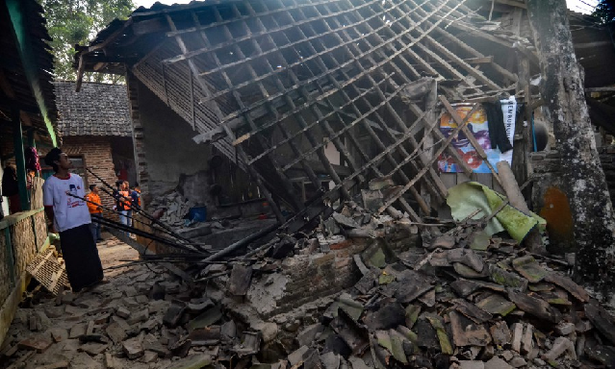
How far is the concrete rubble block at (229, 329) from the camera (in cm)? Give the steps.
Opposite edges: (230, 320), (230, 338)
Actual size ≈ 22.0 cm
Apparent size = 338 − 320 = 18 px
Focal length ≈ 330 px
Depth = focal length × actual size / apparent size = 330 × 22.0 / 18 = 403.3 cm
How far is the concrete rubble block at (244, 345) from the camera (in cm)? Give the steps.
Opposite edges: (230, 349), (259, 348)
Actual size ≈ 32.0 cm
Apparent size = √((259 − 230)² + (349 − 348)²) = 29 px
Depth = focal length × actual size / apparent size = 330 × 32.0 / 29 = 364.1 cm
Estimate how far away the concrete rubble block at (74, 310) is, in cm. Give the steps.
Opposite edges: (64, 308), (85, 312)
Actual size ≈ 29.8 cm
Apparent size = √((85 − 64)² + (312 − 308)²) = 21 px
Depth = focal length × actual size / apparent size = 330 × 29.8 / 21 = 468.3 cm
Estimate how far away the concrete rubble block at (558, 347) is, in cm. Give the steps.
Opposite edges: (541, 355), (576, 355)
Actual size ≈ 36.3 cm
Apparent size = 576 − 541 = 35 px
Depth = focal length × actual size / apparent size = 330 × 36.3 / 35 = 342.3 cm
